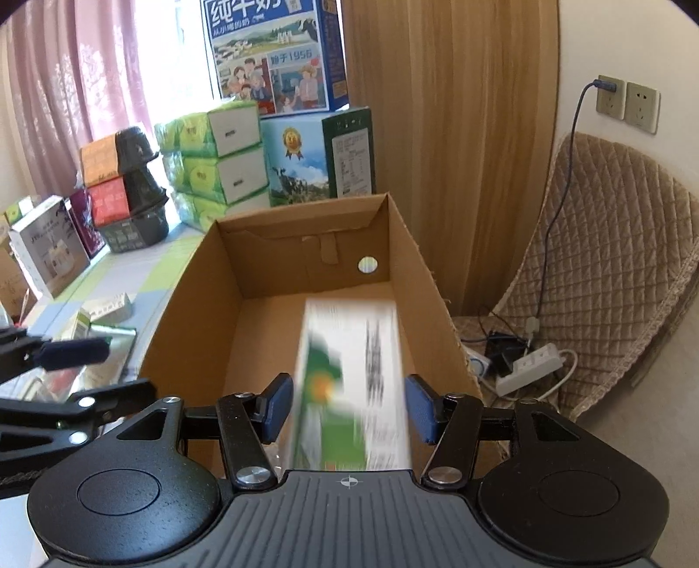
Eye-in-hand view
Prompt: Ranking pixel 151,421 and pixel 277,342 by distance from the camera, which comes out farther? Answer in a sentence.
Response: Of pixel 151,421 and pixel 277,342, the camera is farther from pixel 277,342.

Prompt: How far is pixel 155,263 from me, looking through this camera (mm)? Answer in a sentence.
Response: From the viewpoint of this photo, pixel 155,263 is 546 millimeters away.

Prompt: Please compute the straight-line distance between pixel 151,421 and pixel 478,425. (in mm) Answer in a sentence.
Response: Measured point to point, pixel 151,421 and pixel 478,425 are 87 millimeters apart.

Prompt: Work out how far pixel 268,171 is from the camera's viewpoint. (in mm) Tell me briefly.
Response: The camera depth at pixel 268,171 is 553 millimeters.

Prompt: Judge whether pixel 581,411 lies more than 200 millimeters away from the camera. True or false?
Response: true

Prompt: From the camera's point of view, is pixel 207,256 or pixel 478,425 farther away? Answer in a sentence.
Response: Comparing pixel 207,256 and pixel 478,425, the more distant object is pixel 207,256.

Prompt: Pixel 207,256 and pixel 155,263: distance (mm)? Tell me briefly.
Response: The straight-line distance between pixel 207,256 and pixel 155,263 is 310 millimeters.

